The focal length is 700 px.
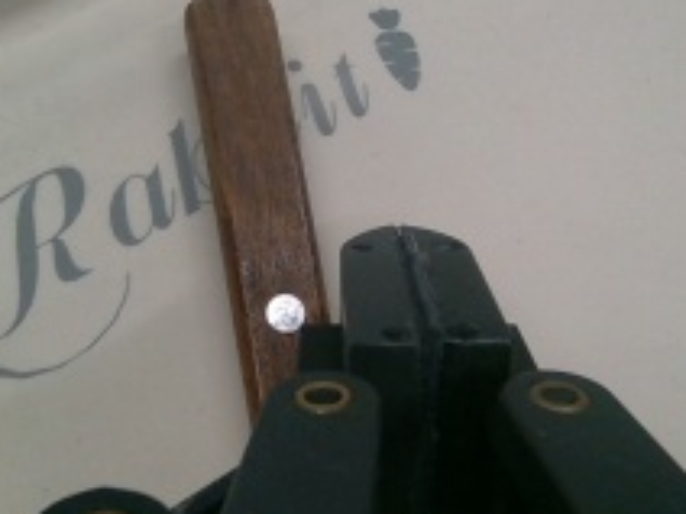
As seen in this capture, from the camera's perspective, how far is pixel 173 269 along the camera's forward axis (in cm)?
11.7

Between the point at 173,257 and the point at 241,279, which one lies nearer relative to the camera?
the point at 241,279

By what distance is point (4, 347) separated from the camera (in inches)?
4.24

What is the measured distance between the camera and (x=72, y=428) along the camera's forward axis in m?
0.10

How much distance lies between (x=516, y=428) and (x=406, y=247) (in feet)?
0.12

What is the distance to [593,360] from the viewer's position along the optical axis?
12.3cm

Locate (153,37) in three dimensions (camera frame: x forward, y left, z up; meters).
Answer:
(0.135, 0.036, 0.042)

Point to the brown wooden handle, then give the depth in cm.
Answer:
(247, 195), 10.2 cm

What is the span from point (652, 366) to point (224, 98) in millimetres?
87

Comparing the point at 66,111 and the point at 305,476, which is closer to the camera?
the point at 305,476

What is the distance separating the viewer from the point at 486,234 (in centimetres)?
12.9

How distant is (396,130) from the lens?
0.14m

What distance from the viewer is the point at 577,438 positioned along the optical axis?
0.07 m

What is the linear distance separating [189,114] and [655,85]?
96 millimetres

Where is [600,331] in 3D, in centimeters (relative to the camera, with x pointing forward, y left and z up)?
(12.5, -4.5, -1.3)

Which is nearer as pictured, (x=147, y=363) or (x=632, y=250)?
(x=147, y=363)

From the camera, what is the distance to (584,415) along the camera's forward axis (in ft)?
0.23

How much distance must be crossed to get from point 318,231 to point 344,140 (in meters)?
0.02
